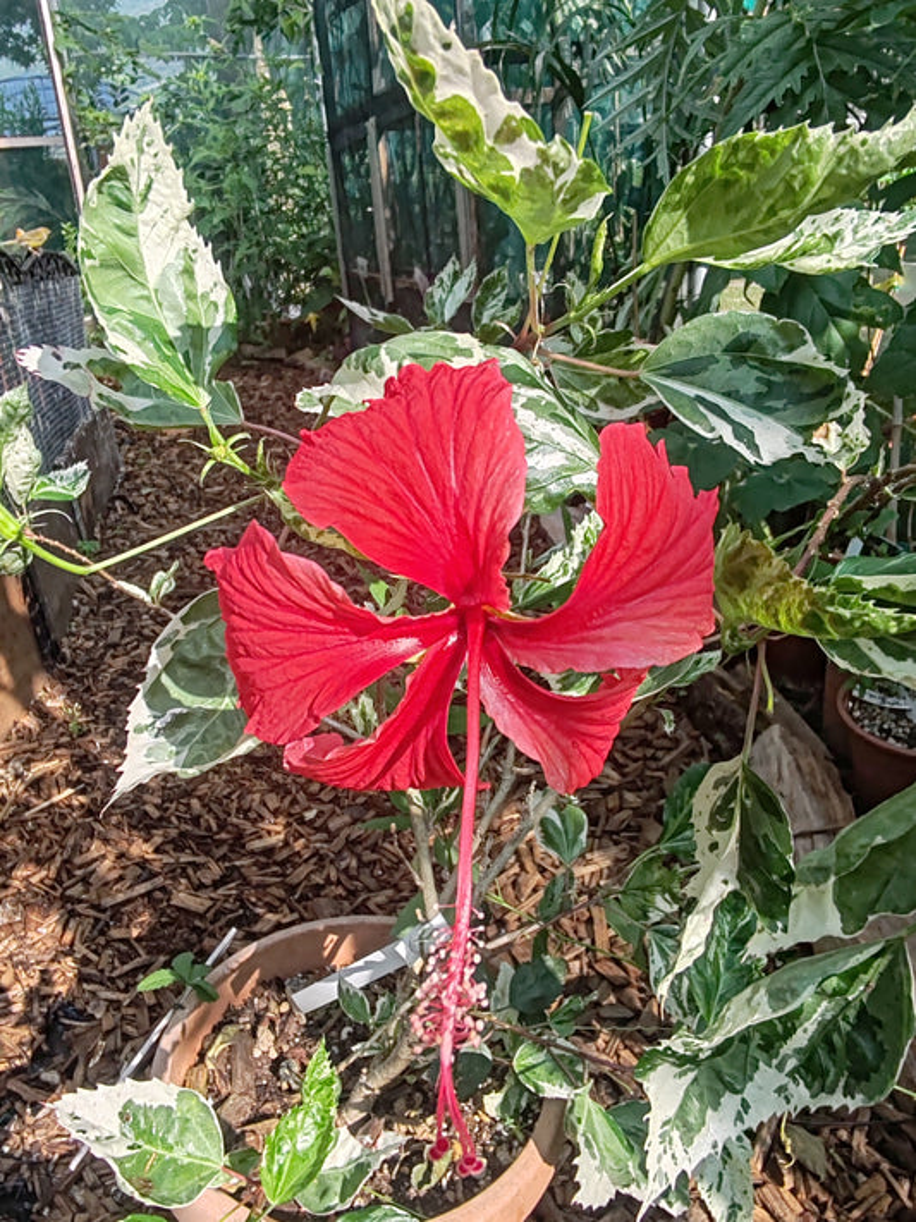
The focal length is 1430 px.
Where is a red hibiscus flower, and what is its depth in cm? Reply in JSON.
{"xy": [461, 547], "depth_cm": 32.8}
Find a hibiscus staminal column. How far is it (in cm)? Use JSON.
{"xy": [459, 949], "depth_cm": 34.3}
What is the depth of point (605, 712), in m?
0.335
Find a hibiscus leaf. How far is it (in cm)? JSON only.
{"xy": [155, 268], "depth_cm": 41.0}
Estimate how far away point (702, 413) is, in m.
0.403
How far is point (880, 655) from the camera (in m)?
0.354
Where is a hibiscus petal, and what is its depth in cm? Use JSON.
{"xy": [423, 480], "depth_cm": 31.3}
